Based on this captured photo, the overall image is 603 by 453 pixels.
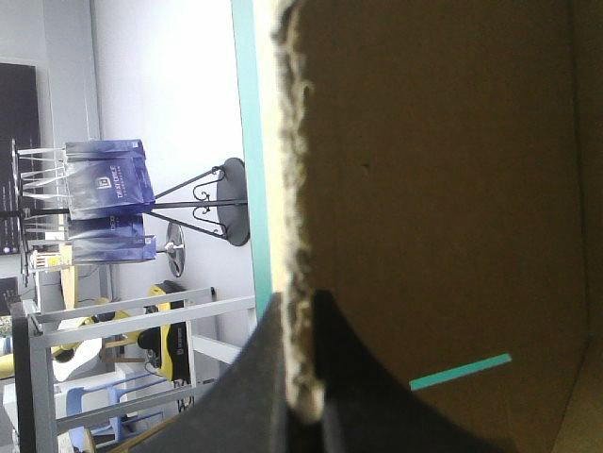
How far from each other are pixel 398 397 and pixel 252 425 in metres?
0.023

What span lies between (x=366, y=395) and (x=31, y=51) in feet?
15.132

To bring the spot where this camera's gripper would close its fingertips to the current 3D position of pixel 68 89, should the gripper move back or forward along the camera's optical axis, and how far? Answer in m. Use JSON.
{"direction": "forward", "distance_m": 4.011}

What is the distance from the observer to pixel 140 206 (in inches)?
92.87

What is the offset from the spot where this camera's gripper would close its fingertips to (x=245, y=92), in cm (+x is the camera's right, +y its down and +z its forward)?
(-7.0, -17.4, 48.2)

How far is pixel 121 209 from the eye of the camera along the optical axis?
2.321 metres

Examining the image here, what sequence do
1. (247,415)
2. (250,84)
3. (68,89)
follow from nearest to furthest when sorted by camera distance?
(247,415) → (250,84) → (68,89)

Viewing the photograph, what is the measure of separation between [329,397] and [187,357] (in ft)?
11.344

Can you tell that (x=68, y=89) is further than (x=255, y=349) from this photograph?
Yes

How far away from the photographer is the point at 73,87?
13.613ft

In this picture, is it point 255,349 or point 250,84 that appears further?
point 250,84

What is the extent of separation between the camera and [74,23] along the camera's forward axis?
4114 millimetres

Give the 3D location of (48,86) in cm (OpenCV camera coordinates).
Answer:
(-213.6, -100.1, 402.6)

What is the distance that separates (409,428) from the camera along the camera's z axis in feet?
0.205

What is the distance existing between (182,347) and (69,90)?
2498mm

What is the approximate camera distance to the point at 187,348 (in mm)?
3241

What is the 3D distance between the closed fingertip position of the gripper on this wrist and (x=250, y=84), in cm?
50.7

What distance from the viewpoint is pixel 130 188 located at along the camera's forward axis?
2.332 m

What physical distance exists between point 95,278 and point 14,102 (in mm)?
1664

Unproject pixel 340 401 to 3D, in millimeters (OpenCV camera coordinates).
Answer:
(6, 30, 70)

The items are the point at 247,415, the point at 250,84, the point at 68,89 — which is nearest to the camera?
the point at 247,415

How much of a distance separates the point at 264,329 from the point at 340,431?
36 mm

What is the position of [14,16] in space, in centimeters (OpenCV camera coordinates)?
(-229.8, -151.4, 381.1)

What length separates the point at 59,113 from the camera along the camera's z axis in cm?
410.3

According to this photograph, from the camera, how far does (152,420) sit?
3685 mm
